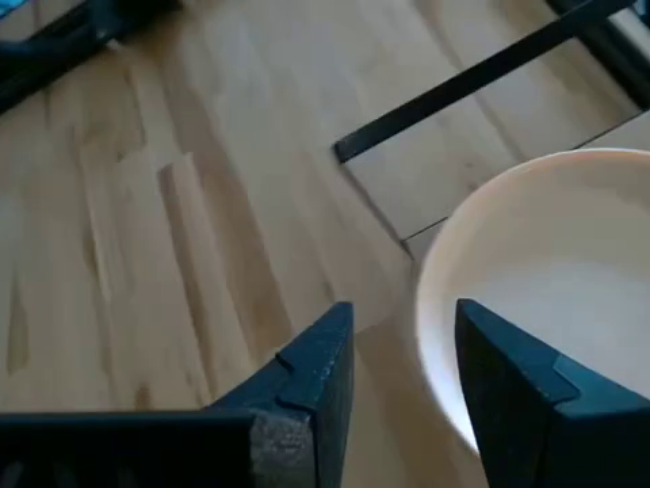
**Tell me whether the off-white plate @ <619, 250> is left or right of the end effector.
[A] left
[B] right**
[B]

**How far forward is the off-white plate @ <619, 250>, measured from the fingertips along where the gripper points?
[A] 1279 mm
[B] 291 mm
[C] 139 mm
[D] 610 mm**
[C]

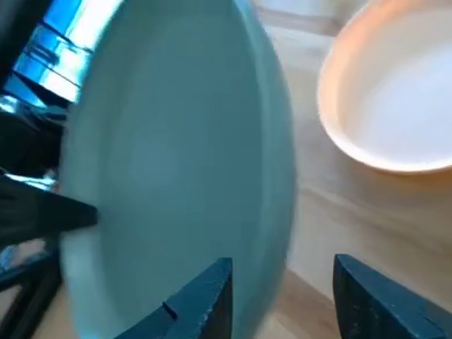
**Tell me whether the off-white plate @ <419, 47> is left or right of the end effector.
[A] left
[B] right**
[B]

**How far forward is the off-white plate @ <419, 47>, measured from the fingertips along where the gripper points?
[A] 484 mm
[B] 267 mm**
[B]

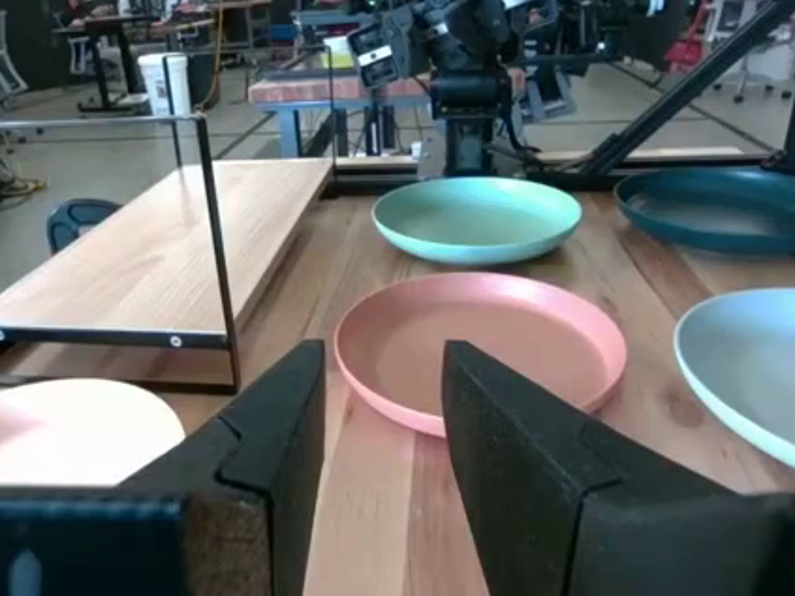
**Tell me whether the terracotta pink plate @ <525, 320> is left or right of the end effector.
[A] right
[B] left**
[A]

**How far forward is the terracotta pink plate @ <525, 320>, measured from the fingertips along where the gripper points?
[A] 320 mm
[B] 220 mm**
[A]

